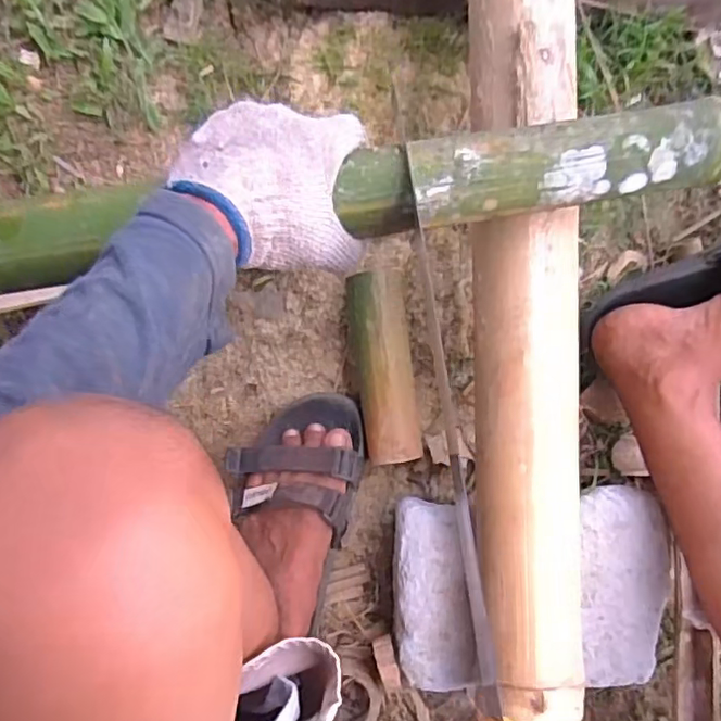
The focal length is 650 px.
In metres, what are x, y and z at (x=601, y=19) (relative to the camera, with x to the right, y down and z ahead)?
(0.244, -0.331, 0.697)

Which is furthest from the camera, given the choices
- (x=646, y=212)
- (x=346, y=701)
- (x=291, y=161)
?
(x=646, y=212)

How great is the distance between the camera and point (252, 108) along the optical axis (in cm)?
46.0

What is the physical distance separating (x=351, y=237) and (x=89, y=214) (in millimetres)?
176

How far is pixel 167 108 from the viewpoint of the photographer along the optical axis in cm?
72.7

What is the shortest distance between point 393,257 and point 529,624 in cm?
36.7

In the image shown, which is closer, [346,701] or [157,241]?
[157,241]

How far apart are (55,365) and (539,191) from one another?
33.4 cm

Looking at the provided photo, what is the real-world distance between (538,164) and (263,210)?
0.193 metres

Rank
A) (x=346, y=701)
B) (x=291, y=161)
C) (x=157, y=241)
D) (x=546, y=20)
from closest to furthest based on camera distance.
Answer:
(x=157, y=241) → (x=291, y=161) → (x=546, y=20) → (x=346, y=701)

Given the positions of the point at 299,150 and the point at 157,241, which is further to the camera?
the point at 299,150

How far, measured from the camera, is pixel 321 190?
18.06 inches

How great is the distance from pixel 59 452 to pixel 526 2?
521mm

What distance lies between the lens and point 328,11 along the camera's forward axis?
27.80 inches

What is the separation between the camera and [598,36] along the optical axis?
0.701m

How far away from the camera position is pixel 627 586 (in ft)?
1.818

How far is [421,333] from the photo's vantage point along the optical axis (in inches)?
26.10

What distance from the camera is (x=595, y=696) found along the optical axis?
24.79 inches

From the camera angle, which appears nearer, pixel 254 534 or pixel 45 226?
pixel 45 226

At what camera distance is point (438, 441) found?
0.640 meters

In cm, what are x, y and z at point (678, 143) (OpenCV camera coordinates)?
(22.5, -14.7, 47.2)

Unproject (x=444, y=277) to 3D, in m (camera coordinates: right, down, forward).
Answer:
(0.087, -0.076, 0.664)

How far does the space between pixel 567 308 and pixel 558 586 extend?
227 mm
